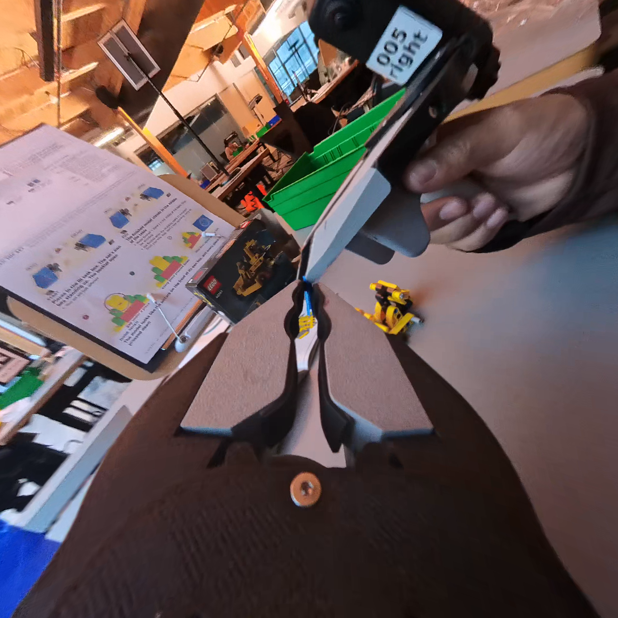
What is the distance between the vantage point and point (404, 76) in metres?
0.178

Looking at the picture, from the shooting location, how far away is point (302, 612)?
0.122ft

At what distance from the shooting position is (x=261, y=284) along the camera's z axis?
41.6cm

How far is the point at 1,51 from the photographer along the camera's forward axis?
3342 millimetres

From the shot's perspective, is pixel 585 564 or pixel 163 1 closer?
pixel 585 564

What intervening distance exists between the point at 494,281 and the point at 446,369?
0.097 m

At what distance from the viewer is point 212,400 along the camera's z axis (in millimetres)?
71

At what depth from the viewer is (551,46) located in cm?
41.4

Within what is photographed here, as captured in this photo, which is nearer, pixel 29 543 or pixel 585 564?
pixel 585 564

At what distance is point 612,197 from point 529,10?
2.134 ft

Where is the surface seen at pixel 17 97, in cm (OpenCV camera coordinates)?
(-426.3, -309.4, 379.6)

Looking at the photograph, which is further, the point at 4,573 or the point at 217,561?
the point at 4,573

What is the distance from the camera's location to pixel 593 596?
109mm

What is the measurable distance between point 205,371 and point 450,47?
197 mm

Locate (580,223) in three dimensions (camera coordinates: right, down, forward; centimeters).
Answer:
(22.9, -7.2, 21.9)

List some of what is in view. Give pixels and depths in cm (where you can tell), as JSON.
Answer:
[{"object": "instruction board", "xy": [93, 234], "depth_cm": 40.1}, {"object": "blue pin", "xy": [307, 299]}, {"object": "part-built yellow model", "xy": [391, 309], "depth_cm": 24.9}, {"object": "green bin", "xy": [327, 173], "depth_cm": 45.7}]

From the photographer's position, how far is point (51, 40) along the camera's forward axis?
317.4 cm

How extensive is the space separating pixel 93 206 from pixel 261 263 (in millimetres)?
288
